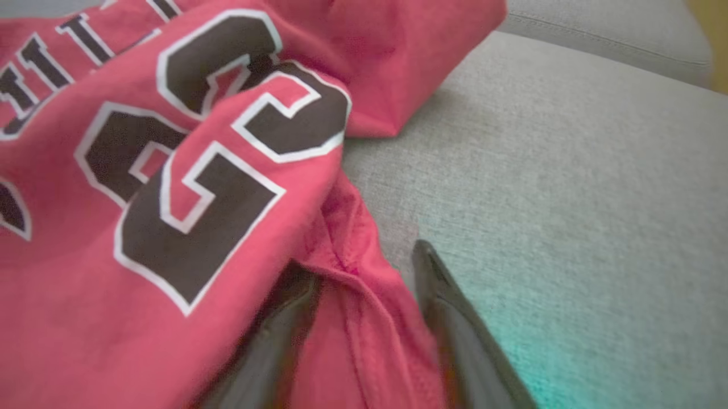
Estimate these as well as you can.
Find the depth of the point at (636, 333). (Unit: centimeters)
9.0 cm
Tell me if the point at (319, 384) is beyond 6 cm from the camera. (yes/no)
Yes
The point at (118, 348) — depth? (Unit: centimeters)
7.5 cm
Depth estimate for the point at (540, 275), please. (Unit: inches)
3.9 in
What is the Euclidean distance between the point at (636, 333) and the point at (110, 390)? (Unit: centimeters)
16.0 cm
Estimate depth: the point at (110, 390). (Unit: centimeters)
7.0 cm
